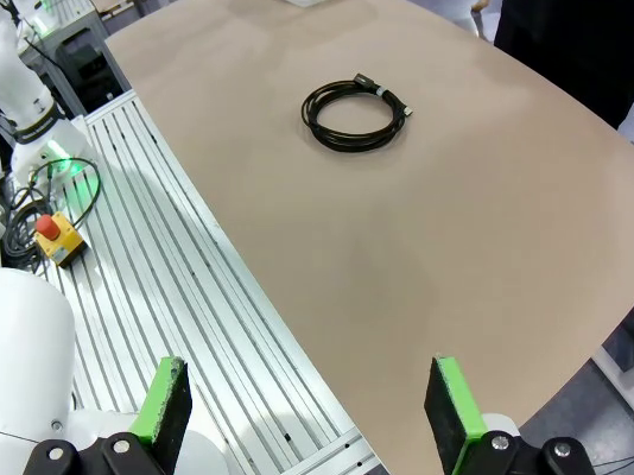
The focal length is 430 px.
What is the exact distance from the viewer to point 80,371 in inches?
24.40

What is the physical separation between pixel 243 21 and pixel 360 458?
875 mm

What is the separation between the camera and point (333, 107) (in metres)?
0.656

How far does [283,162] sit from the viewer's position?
1.983 ft

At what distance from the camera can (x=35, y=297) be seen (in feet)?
0.845

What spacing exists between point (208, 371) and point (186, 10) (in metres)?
0.881

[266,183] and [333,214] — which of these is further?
[266,183]

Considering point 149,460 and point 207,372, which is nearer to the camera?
point 149,460

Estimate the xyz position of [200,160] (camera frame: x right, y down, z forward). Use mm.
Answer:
(-176, -117, 630)

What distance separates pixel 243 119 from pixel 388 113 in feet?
0.752

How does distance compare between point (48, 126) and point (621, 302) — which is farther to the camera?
point (48, 126)

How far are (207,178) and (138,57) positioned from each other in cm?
47.4

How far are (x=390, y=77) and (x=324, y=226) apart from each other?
0.318 m

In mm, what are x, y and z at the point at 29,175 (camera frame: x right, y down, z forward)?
(-659, -151, 828)

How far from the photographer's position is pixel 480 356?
419 mm

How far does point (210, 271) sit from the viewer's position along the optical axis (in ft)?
2.265

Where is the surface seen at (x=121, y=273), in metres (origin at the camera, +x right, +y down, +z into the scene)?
(-0.349, 0.063, 0.714)

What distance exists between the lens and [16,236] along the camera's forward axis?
2.594 feet

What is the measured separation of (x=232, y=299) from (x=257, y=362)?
11.2 centimetres

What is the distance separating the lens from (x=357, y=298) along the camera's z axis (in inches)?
18.69

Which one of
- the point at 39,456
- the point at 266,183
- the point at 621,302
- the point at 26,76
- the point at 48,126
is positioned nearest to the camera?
the point at 39,456

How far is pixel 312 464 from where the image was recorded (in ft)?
1.665

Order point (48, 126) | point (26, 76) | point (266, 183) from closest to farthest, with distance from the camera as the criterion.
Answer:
point (266, 183), point (26, 76), point (48, 126)
